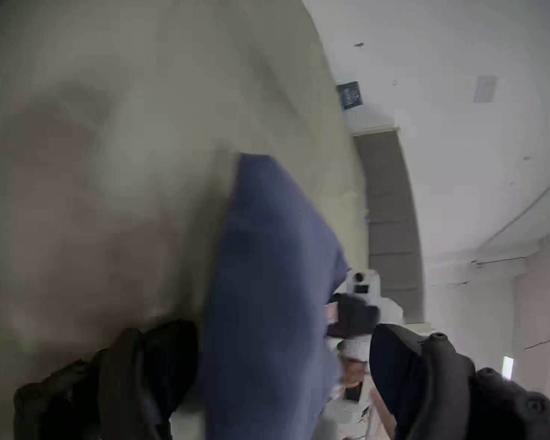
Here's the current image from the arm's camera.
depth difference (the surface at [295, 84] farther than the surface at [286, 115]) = 3.7cm
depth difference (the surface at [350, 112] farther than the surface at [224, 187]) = 105.5cm
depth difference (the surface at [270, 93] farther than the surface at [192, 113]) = 7.6cm
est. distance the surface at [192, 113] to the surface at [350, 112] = 134.1cm
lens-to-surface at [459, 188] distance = 158.5cm
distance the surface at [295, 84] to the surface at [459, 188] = 229.3cm
